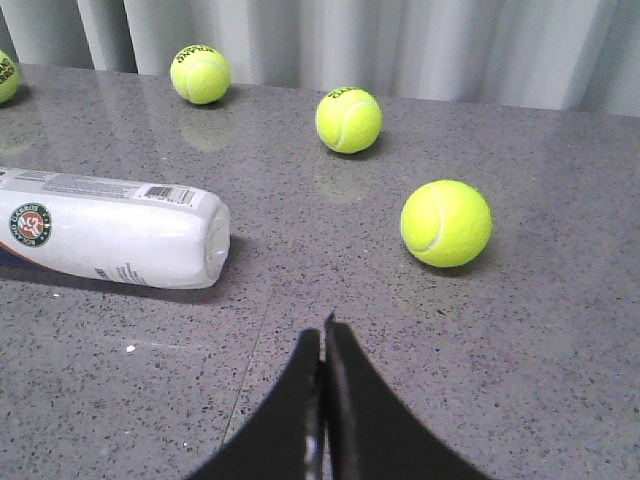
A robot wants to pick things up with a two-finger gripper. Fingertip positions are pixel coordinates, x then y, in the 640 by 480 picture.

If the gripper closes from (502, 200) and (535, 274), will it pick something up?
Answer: No

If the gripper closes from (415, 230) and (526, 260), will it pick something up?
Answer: No

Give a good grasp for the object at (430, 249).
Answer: [[393, 213], [498, 241]]

